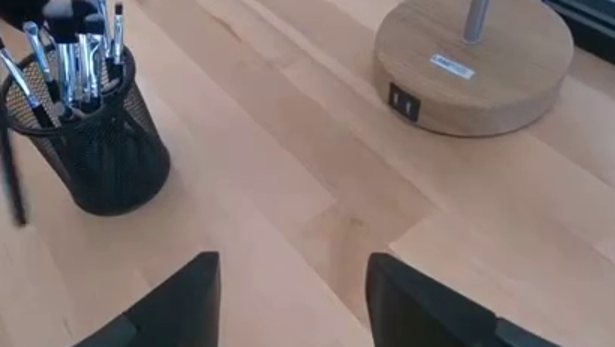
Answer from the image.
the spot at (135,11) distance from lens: 51.8 cm
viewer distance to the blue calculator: Not visible
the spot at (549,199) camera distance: 34.1 cm
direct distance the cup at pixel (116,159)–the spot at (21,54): 27.8 cm
